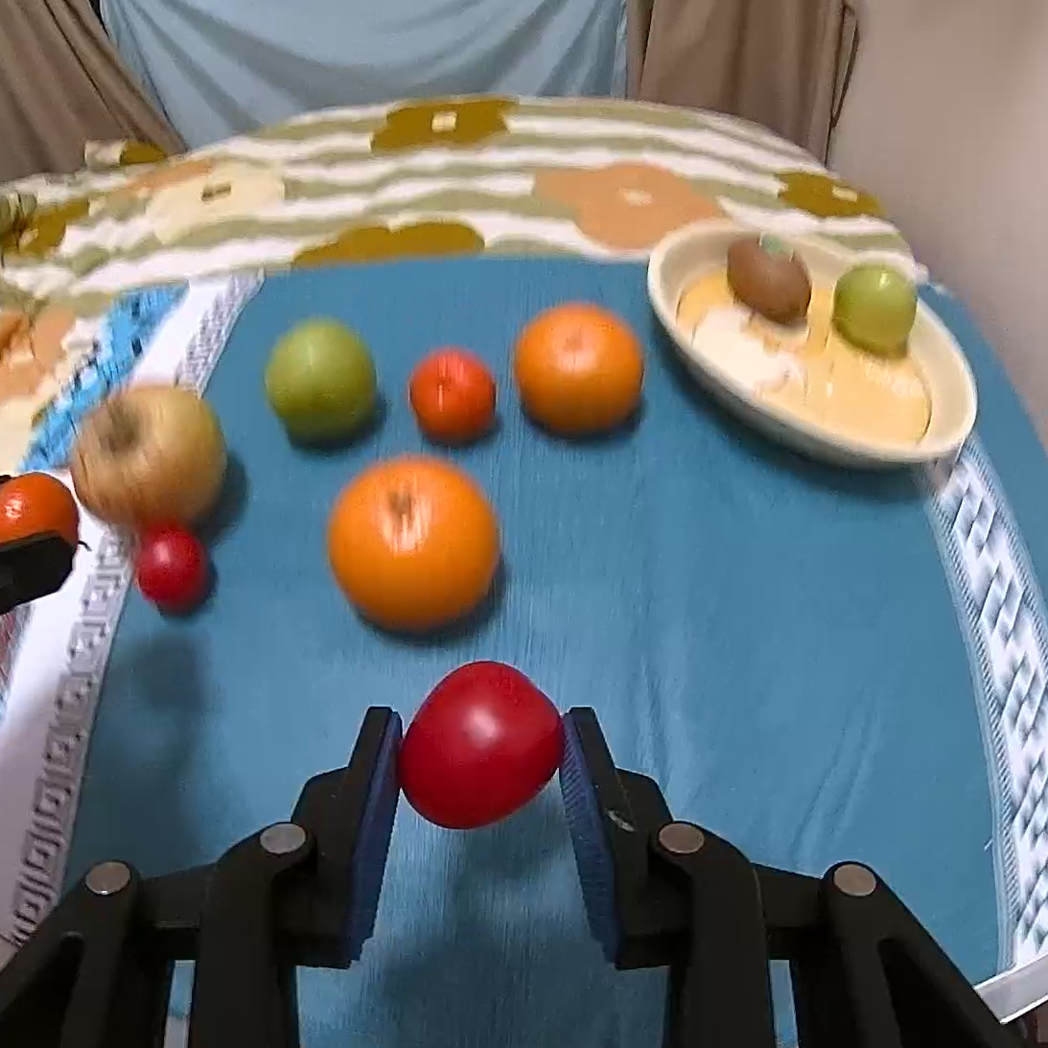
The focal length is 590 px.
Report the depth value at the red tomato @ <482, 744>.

Close to 10.6 centimeters.

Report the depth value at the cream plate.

Close to 29.6 centimeters.

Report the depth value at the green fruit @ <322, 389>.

Close to 23.6 centimeters.

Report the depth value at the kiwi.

Close to 27.0 centimeters.

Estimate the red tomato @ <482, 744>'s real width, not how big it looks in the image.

3.5 centimeters or so.

